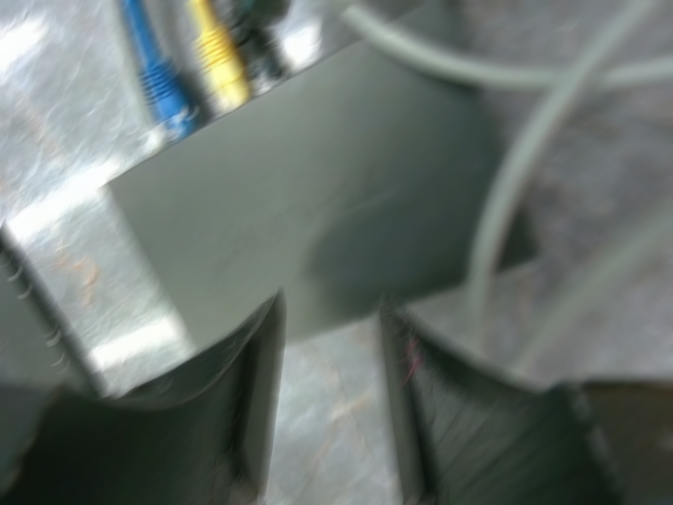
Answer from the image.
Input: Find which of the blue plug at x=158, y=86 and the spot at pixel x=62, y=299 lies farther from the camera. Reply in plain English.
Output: Looks like the spot at pixel x=62, y=299.
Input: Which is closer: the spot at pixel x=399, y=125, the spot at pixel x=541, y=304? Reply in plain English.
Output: The spot at pixel x=399, y=125, by the look of it.
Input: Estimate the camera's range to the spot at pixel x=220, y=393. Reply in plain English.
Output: It's roughly 2.9 in from the lens.
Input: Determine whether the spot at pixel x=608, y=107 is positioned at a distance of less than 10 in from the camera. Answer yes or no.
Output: yes
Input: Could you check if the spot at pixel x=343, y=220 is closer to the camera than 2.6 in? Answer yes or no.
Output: no
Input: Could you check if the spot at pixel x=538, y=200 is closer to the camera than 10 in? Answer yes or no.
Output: yes
